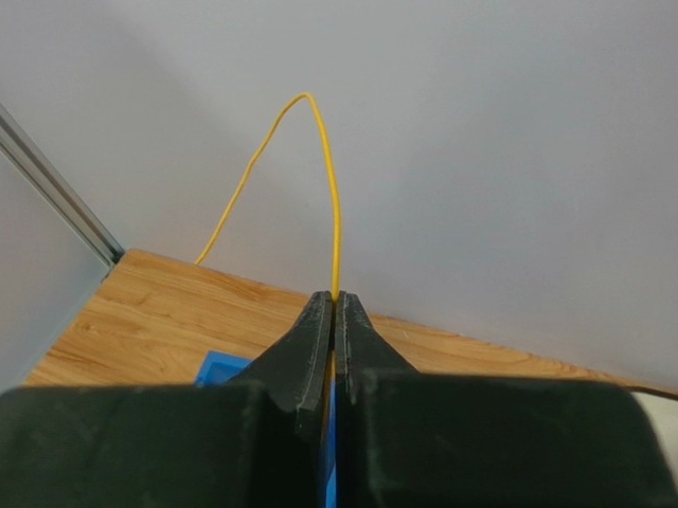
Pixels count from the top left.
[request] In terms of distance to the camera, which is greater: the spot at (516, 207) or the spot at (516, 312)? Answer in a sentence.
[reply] Looking at the spot at (516, 207) and the spot at (516, 312), the one further back is the spot at (516, 312).
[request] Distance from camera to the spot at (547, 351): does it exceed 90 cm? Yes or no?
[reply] No.
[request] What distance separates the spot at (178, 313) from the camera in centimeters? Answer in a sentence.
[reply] Measured from the camera, the spot at (178, 313) is 67.9 cm away.
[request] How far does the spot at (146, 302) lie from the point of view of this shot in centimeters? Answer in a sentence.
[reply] The camera sees the spot at (146, 302) at a depth of 70.4 cm.
